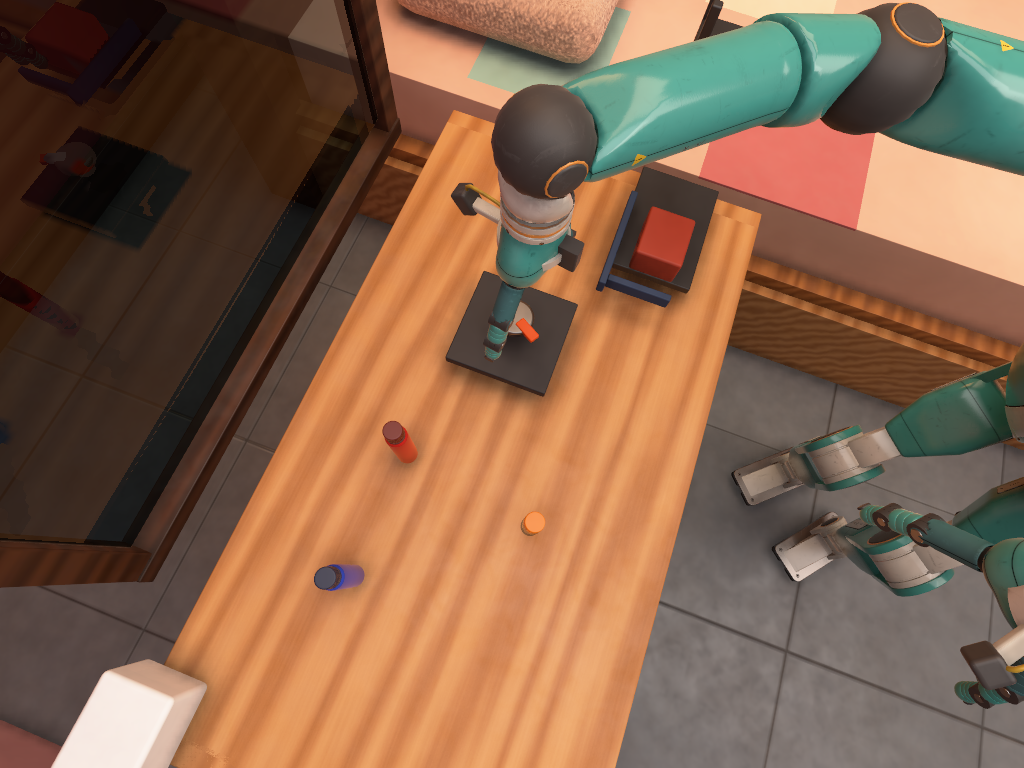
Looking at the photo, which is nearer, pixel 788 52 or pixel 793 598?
pixel 788 52

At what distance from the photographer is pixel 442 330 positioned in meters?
0.777

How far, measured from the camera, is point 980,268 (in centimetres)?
111.7

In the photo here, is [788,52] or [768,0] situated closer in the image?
[788,52]

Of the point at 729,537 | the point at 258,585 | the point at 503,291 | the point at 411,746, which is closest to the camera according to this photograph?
the point at 503,291

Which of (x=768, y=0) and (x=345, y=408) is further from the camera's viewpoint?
(x=768, y=0)

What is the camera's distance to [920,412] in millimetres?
935

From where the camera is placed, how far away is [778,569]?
1399 mm

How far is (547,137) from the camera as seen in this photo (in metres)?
0.348

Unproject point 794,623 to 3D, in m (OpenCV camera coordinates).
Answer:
(0.694, 0.588, 1.360)

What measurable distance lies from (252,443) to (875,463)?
1.392 meters

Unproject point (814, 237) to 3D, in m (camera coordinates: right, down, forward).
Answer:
(0.651, -0.315, 1.192)

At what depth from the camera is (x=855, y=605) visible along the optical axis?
1381mm

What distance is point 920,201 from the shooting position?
45.74 inches

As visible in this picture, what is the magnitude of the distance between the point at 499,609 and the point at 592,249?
519 millimetres

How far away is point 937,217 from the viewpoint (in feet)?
3.777

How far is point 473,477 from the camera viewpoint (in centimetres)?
71.5

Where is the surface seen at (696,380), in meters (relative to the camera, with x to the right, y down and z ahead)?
(0.257, -0.005, 0.773)

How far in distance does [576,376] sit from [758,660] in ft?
3.323

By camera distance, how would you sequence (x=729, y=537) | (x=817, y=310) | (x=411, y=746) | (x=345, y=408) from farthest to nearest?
(x=729, y=537) > (x=817, y=310) > (x=345, y=408) > (x=411, y=746)

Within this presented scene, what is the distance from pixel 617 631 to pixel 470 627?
0.177 meters

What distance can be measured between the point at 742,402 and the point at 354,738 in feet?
4.177

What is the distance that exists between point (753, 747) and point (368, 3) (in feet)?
5.279
